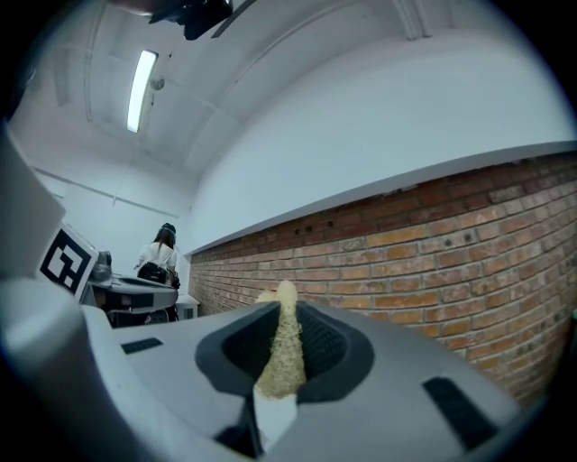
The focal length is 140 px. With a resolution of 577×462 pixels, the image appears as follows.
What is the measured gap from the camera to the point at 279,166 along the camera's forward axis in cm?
73.5

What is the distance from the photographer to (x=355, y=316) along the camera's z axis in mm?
76

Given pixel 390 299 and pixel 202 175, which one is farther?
pixel 202 175

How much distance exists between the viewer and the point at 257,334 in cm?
7.5

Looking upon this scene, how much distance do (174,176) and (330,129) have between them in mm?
2976

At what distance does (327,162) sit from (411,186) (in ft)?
1.169

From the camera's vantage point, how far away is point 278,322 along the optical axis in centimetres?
10.0

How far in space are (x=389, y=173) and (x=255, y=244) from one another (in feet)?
2.762

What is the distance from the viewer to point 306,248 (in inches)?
26.28

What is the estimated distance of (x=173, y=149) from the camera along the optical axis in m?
1.721

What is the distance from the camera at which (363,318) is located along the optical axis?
0.072 m

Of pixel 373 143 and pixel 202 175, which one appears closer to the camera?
pixel 373 143

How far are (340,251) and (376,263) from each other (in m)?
0.154

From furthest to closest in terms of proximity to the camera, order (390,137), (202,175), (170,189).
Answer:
(202,175) → (170,189) → (390,137)

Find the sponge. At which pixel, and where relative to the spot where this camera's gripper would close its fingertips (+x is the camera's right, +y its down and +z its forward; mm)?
(282,346), offset (1, 38, -17)

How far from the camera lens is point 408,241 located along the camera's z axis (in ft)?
1.300

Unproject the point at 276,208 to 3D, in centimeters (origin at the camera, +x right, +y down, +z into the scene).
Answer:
(-6.6, -11.9, 66.2)

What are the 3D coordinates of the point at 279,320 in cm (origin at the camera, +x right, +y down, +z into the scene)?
(-0.9, 7.2, 10.1)
